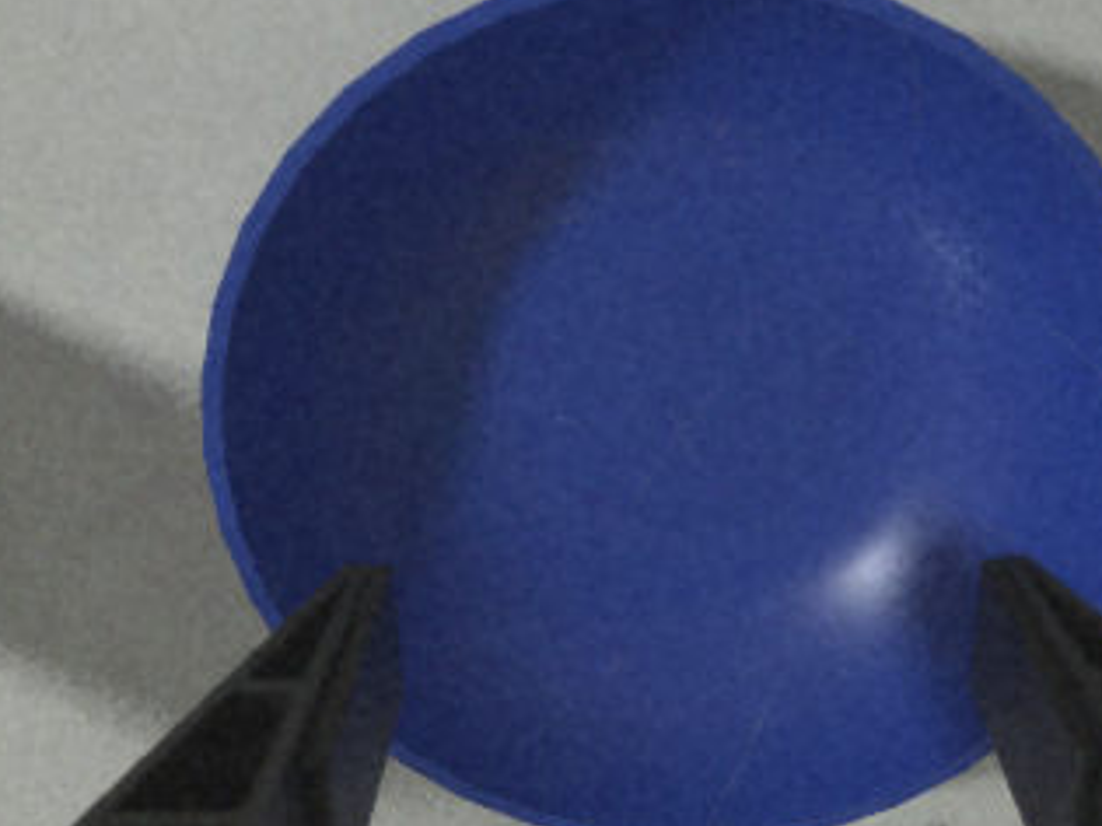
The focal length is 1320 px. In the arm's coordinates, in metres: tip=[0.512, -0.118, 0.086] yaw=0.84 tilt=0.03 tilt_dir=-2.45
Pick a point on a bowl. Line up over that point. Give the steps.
Bowl: pixel (687, 390)
Going straight down, the gripper lands at: (684, 343)
Offset right in the image ≈ 0.000 m
Offset up in the image ≈ -0.009 m
Image right, in the arm's axes = (cos(yaw), sin(yaw)) = (cos(0.84), sin(0.84)) = (0.667, 0.745)
Image up, in the arm's axes = (-sin(yaw), cos(yaw)) = (-0.745, 0.667)
Move = offset right · image right + offset up · image up = 0.000 · (0.667, 0.745) + (-0.009) · (-0.745, 0.667) = (0.007, -0.006) m
Target = tip + move = (0.512, -0.118) + (0.007, -0.006) = (0.519, -0.124) m
Distance to move = √(0.007² + (-0.006)²) = 0.009 m
Lined up to begin with (within 0.02 m)? 0.009 < 0.02, so yes
